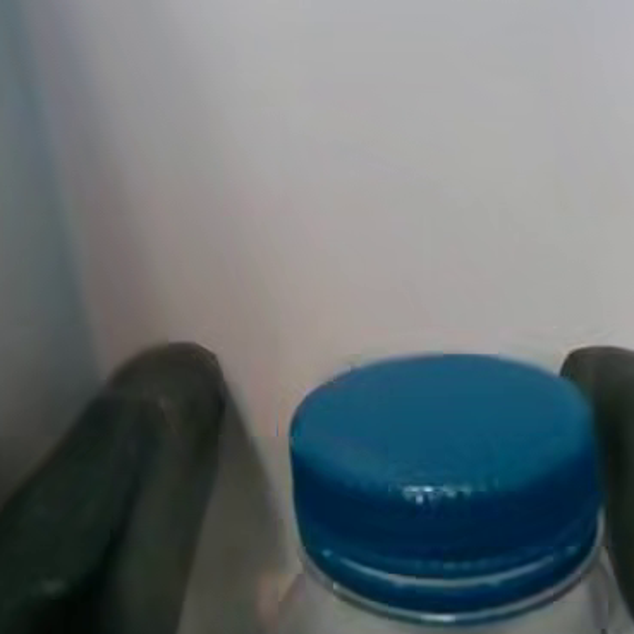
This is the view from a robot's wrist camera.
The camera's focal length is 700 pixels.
[INFO] line length the blue cap seen at [445, 469] to the bottle seen at [445, 591]: 0.01 m
[INFO] the blue cap est. width: 0.03 m
[INFO] the bottle distance to camera: 0.06 m
[INFO] the blue cap camera range: 0.06 m
